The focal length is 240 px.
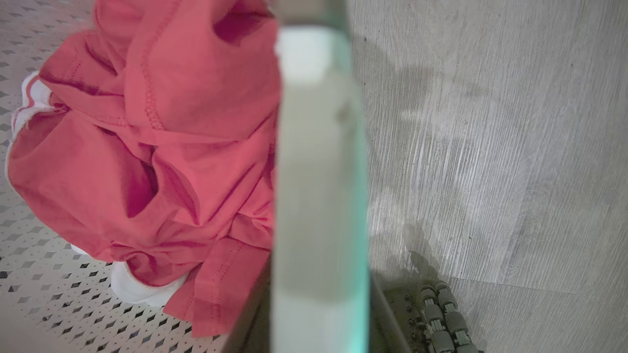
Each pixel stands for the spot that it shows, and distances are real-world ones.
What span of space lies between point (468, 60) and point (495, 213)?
0.199m

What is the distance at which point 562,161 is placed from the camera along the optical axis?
28.8 centimetres

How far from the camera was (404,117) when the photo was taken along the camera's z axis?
320 mm

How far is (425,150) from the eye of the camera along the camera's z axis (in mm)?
324

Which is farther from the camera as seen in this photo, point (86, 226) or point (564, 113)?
point (564, 113)

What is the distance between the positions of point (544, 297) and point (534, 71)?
11.86 inches

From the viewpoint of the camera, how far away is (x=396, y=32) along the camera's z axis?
299 mm

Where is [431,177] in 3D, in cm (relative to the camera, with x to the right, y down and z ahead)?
(16.4, 0.4, 33.2)

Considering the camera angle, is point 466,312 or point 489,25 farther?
point 466,312

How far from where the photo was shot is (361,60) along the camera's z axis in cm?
31.7

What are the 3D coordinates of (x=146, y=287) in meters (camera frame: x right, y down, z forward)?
(-0.117, 0.080, 0.168)

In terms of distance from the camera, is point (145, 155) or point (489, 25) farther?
point (489, 25)

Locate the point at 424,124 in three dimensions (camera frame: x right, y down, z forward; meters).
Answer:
(0.146, -0.066, 0.315)

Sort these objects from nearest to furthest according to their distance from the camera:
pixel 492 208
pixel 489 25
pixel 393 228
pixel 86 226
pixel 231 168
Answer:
pixel 231 168 → pixel 86 226 → pixel 489 25 → pixel 492 208 → pixel 393 228

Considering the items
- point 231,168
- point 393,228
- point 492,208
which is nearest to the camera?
point 231,168

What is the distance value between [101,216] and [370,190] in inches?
11.75

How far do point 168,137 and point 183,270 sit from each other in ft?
0.338

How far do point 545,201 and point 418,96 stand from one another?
0.689 ft

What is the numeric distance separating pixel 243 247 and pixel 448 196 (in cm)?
28.9

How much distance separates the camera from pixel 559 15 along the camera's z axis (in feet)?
0.810

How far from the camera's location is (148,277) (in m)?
0.170

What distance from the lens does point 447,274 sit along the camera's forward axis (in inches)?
13.98

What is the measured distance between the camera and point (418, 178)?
33.9 cm
